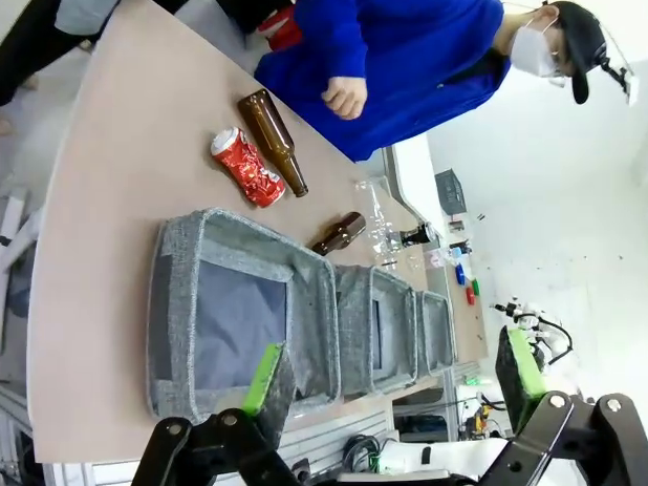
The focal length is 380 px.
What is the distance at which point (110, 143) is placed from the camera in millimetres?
376

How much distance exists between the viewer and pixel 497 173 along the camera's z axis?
10.369ft

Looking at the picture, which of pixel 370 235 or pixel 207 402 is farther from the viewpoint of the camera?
pixel 370 235

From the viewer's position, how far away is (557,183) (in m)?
3.10

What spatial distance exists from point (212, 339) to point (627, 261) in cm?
361.0

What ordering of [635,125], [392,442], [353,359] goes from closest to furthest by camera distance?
[353,359]
[392,442]
[635,125]

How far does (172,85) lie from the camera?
0.47 m

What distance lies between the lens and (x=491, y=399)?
2071 mm

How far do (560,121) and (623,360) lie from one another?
214.3cm

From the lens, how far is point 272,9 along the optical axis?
2069 millimetres

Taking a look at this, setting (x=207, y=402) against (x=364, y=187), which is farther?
(x=364, y=187)

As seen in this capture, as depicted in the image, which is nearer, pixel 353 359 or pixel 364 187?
pixel 353 359

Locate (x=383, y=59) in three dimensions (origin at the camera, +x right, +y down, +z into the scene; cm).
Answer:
(12.5, -38.8, 73.4)

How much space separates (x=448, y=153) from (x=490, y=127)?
0.45 metres

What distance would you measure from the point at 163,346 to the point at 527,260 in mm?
3453

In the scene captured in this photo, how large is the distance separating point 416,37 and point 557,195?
3.13 meters

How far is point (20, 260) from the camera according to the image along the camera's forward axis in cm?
86.4

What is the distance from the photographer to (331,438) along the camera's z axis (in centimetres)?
85.3

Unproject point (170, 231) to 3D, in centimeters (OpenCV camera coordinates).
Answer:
(-16.9, -1.3, 39.5)

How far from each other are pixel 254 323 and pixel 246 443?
438mm

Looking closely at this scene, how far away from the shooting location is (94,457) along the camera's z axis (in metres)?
0.27

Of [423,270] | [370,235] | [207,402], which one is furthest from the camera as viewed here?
[423,270]

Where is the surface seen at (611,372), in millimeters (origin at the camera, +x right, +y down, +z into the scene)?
(2533, 1132, 2521)
